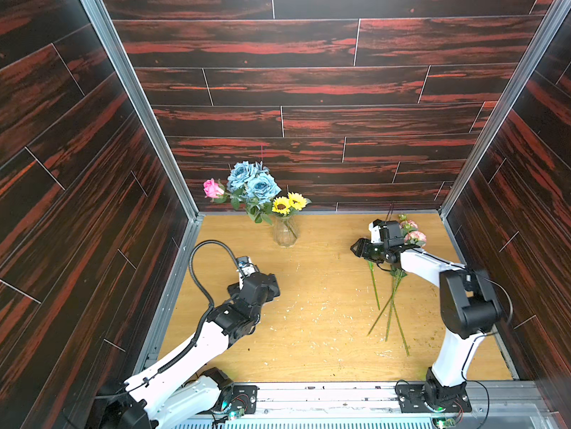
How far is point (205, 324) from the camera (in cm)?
55.0
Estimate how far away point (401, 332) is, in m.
0.88
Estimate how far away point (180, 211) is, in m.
1.19
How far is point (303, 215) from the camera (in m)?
1.22
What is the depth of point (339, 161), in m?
1.03
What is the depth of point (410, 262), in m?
0.68
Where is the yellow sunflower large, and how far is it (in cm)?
(281, 205), 96.4 cm
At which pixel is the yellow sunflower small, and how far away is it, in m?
(297, 201), 0.962 m
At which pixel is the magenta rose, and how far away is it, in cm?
(212, 189), 74.4 cm
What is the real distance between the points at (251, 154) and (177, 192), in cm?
38.5
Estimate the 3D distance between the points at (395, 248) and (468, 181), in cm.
60.6
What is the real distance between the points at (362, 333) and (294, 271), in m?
0.34
